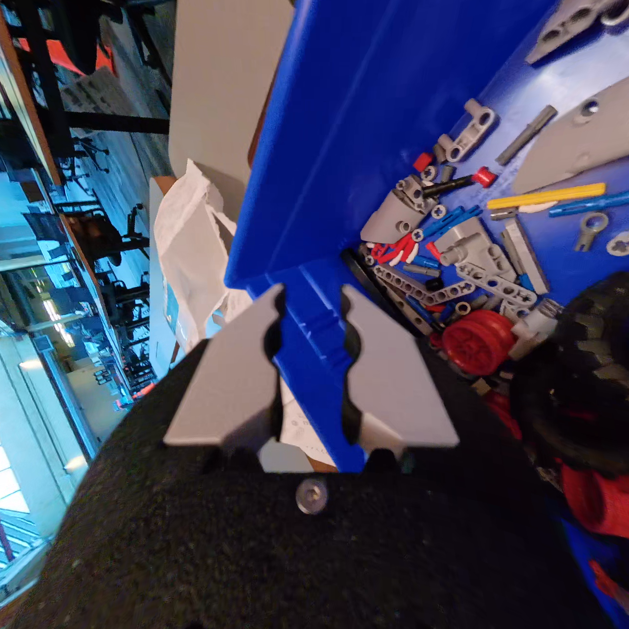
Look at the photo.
Operator: Which is the closer of the two, the surface at 123,187 or the surface at 216,278?
Robot: the surface at 216,278
Operator: Which is the closer of the two, the surface at 135,95 or the surface at 160,395?
Robot: the surface at 160,395
Operator: Which is the closer of the two, the surface at 169,431 or the surface at 109,120?
Robot: the surface at 169,431
Operator: Camera-to-surface at 512,452 range?
Robot: ~6.1 cm
